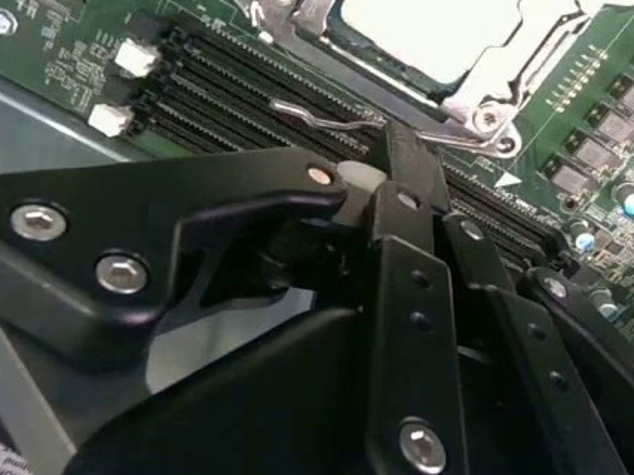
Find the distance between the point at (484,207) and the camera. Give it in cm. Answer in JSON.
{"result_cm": 19.3}
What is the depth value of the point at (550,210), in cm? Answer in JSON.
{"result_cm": 19.3}
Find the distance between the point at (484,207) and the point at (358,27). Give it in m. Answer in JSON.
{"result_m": 0.074}
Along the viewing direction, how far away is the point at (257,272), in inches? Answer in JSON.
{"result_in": 4.3}
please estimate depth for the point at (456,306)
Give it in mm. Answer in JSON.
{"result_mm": 106}
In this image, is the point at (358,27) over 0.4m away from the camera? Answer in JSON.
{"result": false}
